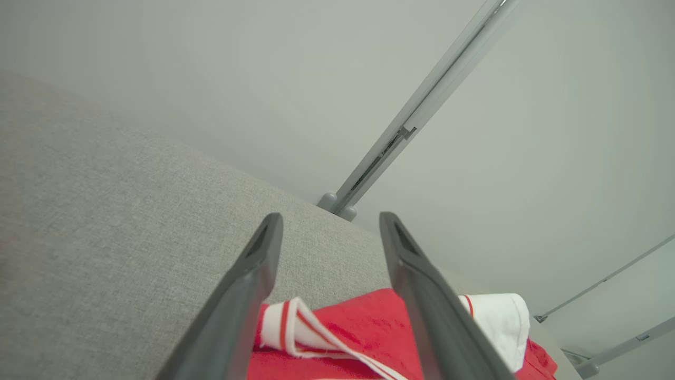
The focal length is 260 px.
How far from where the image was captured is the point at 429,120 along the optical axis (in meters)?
0.591

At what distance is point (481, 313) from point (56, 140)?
0.446 meters

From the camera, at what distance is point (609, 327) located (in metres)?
1.097

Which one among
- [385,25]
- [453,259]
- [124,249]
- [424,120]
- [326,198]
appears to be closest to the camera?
[124,249]

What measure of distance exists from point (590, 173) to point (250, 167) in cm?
92.9

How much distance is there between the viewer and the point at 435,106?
57.8cm

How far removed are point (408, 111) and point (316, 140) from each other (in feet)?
0.732

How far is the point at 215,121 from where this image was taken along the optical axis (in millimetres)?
568

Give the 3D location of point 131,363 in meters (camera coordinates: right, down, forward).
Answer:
(-0.108, 0.084, 0.127)

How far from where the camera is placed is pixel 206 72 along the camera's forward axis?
1.673 ft

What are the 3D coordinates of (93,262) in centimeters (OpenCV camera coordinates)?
(-15.0, 3.7, 15.0)

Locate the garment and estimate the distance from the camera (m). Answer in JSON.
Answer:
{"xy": [364, 328], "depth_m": 0.222}

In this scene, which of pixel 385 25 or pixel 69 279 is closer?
pixel 69 279

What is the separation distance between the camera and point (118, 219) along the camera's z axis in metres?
0.181

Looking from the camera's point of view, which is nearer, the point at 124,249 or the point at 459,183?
the point at 124,249

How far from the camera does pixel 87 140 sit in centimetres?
22.4

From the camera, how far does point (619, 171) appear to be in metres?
0.685

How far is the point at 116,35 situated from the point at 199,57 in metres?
0.153
